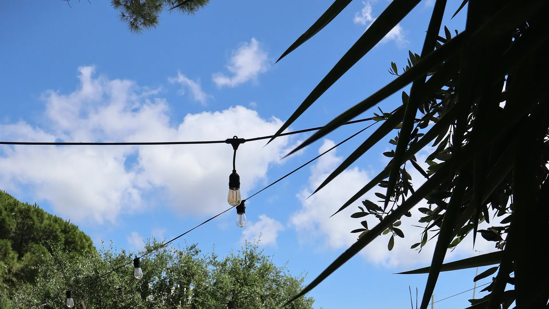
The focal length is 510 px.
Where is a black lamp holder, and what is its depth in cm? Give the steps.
Position in the image: (234, 174)
Opposite edges: (234, 187), (235, 135)
Apparent size = sqrt((235 - 234)**2 + (187 - 135)**2) = 52 px
True size ~ 18.7 cm
Depth = focal length * true size / apparent size = 510 * 18.7 / 52 = 183.4 cm
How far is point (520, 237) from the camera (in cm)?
76.5
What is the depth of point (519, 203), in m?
0.77
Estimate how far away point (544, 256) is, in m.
0.76
